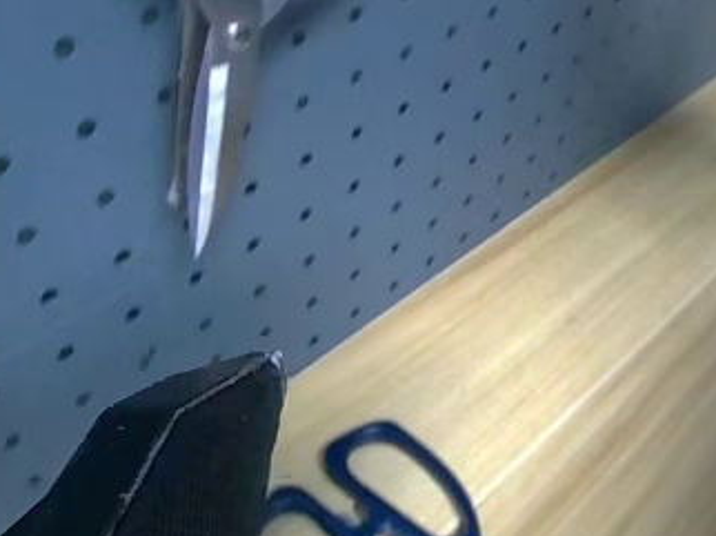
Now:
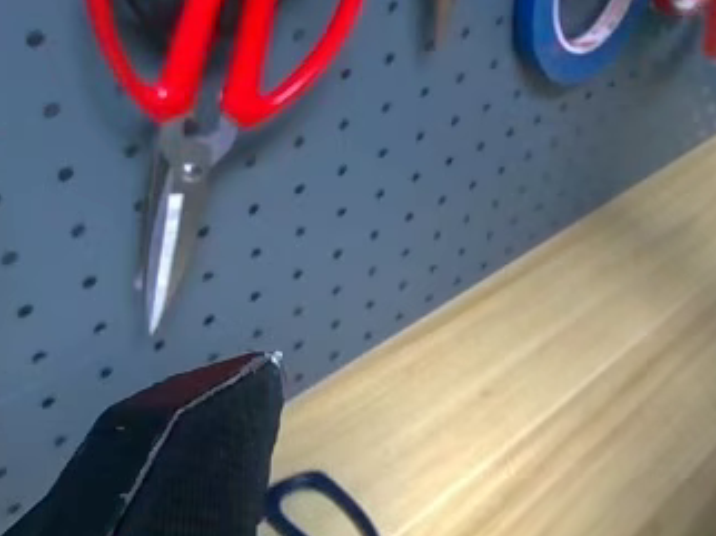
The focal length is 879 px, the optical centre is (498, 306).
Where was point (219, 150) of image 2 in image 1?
[271, 4]
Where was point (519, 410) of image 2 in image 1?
[611, 339]
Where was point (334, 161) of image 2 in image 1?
[396, 41]
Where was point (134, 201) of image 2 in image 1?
[157, 88]
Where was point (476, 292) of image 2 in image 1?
[547, 207]
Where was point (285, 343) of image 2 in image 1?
[340, 273]
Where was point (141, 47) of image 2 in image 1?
out of view
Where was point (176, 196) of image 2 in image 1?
[220, 70]
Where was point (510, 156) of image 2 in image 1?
[587, 42]
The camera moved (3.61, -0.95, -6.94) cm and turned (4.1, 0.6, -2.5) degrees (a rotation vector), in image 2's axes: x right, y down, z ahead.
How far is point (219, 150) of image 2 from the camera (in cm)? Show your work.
In image 1: (271, 4)
Lens distortion: small
Corrected for the turn = (271, 4) rotated by (-4.1, -0.6, 2.5) degrees = (278, 63)
Parallax in y = 63 - 150 = -87 px
Pixels from centre = 63 - 306 = -243 px
Depth = (focal length · move down - pixels from centre · move ahead) / parallax = (879 · (-0.95) - (-243) · (-6.94)) / (-87) = (-835.05 - 1686.42) / (-87) = -2521.47 / (-87) = 29.0 cm
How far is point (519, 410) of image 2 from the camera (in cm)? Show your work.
In image 1: (611, 339)
Lens distortion: small
Corrected for the turn = (611, 339) rotated by (-4.1, -0.6, 2.5) degrees = (599, 407)
Parallax in x = 599 - 519 = 80 px
Pixels from centre = 599 - 498 = 101 px
Depth = (focal length · move right - pixels from centre · move ahead) / parallax = (879 · 3.61 - 101 · (-6.94)) / 80 = (3173.19 - (-700.94)) / 80 = 3874.13 / 80 = 48.4 cm
